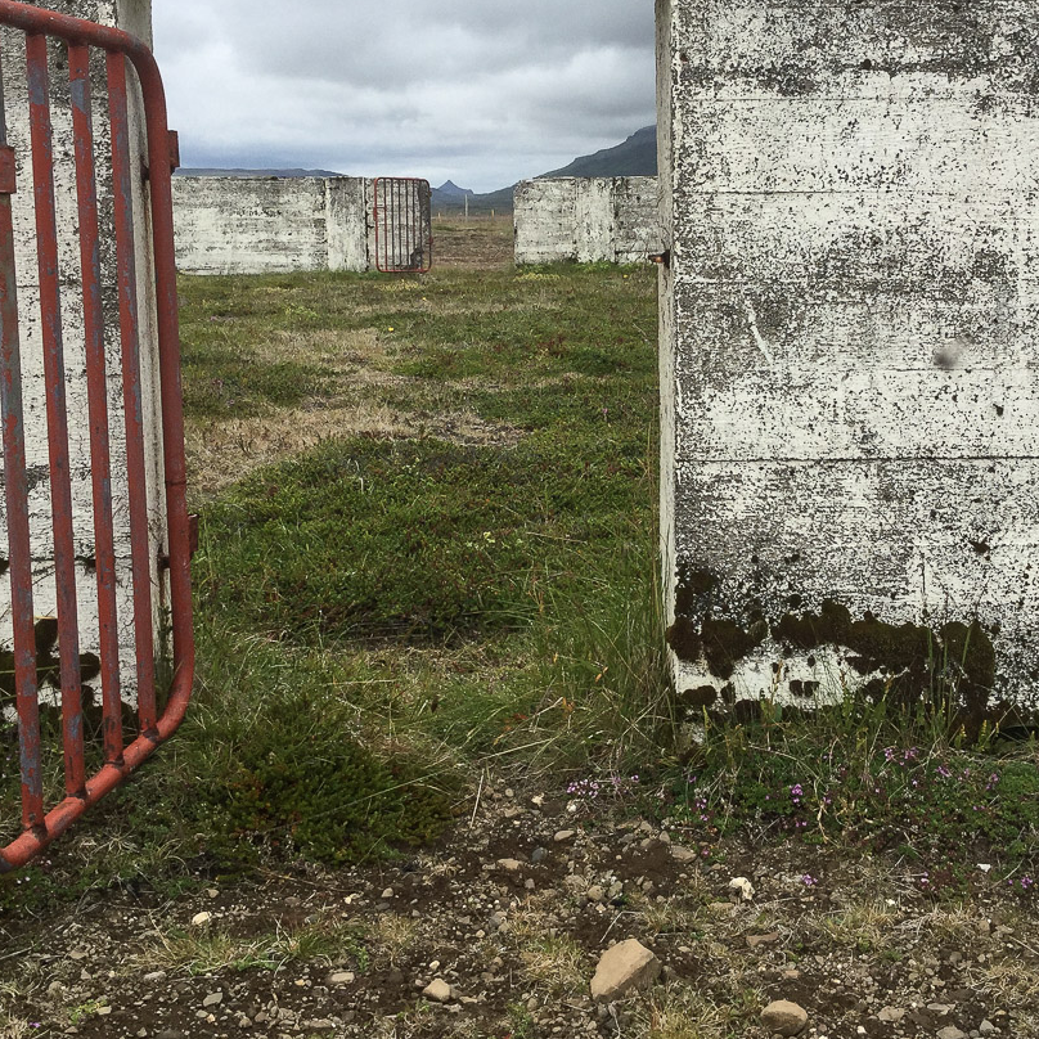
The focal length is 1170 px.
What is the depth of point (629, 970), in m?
2.645
